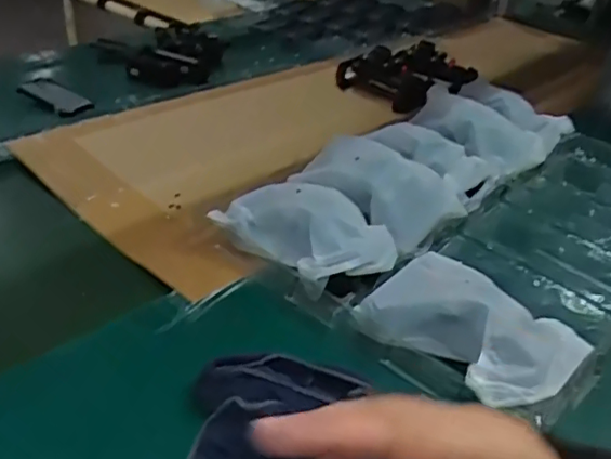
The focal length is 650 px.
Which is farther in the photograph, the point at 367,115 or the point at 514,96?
the point at 367,115

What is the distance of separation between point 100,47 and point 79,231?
0.463 metres

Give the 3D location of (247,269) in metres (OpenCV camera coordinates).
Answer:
(-0.054, 0.036, 0.596)

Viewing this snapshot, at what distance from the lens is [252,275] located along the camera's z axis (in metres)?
0.591

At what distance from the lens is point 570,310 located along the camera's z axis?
1.950 feet

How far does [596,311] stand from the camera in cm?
59.5

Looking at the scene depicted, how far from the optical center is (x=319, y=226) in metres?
0.564

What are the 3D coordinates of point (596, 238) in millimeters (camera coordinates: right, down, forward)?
(312, 10, 694)

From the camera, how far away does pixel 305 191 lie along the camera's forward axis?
596mm

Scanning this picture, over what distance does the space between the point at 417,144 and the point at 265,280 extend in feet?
0.784

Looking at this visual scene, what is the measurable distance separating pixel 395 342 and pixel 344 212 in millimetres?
122

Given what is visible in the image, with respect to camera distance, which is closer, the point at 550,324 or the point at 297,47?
the point at 550,324

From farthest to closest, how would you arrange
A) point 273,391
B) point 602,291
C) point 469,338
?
point 602,291 → point 469,338 → point 273,391

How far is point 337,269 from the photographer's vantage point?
0.537m

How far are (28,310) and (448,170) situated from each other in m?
0.438

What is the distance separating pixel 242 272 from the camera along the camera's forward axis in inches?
23.47

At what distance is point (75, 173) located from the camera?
702 mm

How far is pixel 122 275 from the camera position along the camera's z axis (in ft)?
1.907

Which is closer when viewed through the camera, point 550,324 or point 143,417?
point 143,417

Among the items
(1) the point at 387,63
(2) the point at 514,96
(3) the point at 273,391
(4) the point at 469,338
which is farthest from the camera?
(1) the point at 387,63

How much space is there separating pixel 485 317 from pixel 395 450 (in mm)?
268

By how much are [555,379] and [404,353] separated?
0.113m

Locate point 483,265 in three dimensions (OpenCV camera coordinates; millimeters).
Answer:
(177, 36, 641)
